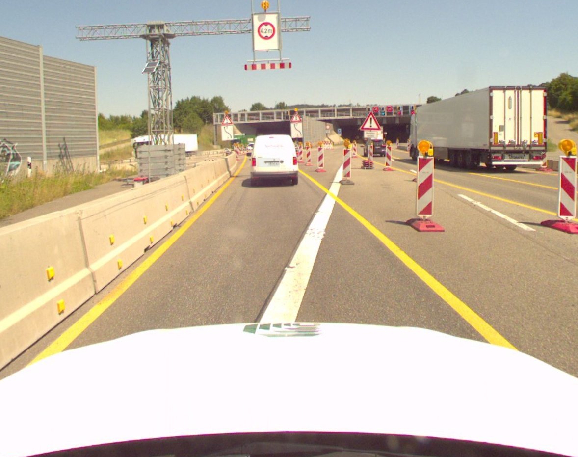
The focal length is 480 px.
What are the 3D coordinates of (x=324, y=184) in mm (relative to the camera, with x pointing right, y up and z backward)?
(1248, 1590, -17119)

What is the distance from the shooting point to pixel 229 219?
9.90 metres

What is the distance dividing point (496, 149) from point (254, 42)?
1185cm

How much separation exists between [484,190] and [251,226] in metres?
8.67

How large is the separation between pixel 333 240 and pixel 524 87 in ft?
58.2

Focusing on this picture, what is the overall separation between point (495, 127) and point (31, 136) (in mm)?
20511

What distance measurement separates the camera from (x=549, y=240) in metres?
7.49

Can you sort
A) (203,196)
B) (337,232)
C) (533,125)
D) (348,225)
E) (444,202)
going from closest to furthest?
(337,232)
(348,225)
(444,202)
(203,196)
(533,125)

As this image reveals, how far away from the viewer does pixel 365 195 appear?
13.7 m

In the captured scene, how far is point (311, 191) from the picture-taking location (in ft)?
48.0

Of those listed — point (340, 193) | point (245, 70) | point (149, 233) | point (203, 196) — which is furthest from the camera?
point (245, 70)

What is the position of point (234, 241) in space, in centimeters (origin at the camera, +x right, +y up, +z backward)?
(-89, -18, -773)

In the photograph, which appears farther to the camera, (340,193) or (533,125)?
(533,125)

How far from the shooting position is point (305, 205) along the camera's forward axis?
11454 mm

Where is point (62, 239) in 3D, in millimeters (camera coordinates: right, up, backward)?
(-2215, -94, -4657)

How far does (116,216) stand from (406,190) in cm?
1048

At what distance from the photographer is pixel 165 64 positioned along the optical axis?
760 inches

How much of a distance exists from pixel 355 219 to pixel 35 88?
673 inches

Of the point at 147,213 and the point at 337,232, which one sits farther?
the point at 337,232

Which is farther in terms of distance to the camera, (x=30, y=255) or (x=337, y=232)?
(x=337, y=232)

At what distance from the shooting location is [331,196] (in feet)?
43.9

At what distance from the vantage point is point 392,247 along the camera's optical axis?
7.05 metres

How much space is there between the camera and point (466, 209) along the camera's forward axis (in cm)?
1069
